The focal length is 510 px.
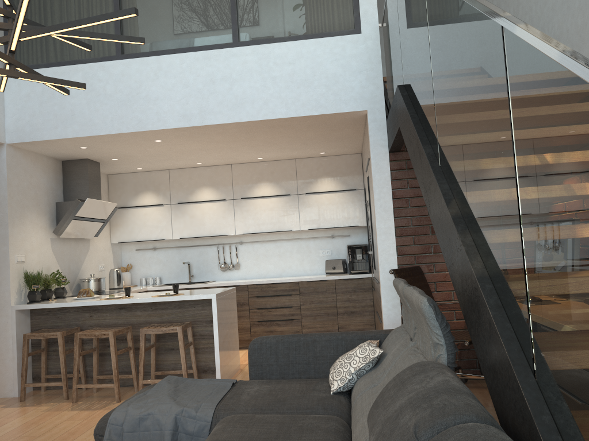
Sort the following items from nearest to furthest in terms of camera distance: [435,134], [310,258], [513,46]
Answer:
[513,46]
[435,134]
[310,258]

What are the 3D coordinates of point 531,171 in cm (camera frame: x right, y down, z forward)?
(57, -12, 122)

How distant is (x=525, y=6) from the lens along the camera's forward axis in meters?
4.26

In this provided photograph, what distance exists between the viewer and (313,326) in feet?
20.7

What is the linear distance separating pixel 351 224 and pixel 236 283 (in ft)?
5.41

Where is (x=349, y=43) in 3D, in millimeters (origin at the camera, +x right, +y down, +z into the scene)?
(495, -1593, 4594)

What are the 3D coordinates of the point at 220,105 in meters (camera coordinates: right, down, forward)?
(-0.68, -1.05, 4.69)

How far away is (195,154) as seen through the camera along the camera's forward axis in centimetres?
598

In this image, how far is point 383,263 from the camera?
4.46 metres

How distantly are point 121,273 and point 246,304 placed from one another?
1685mm

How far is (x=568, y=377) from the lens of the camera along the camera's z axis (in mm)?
1096

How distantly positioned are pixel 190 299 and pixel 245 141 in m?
1.84

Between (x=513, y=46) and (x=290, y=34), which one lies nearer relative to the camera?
(x=513, y=46)

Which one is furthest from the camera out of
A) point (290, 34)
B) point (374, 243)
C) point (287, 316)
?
point (287, 316)

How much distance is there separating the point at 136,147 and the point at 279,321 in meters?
2.69

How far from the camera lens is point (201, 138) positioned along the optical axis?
522cm

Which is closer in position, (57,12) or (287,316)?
(57,12)

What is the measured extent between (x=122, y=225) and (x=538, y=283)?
6.38 meters

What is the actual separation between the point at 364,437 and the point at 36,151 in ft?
15.6

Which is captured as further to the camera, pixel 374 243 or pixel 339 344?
pixel 374 243

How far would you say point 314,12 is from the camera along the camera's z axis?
469 centimetres

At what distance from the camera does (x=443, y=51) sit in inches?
83.8

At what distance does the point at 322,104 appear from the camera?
4590 millimetres
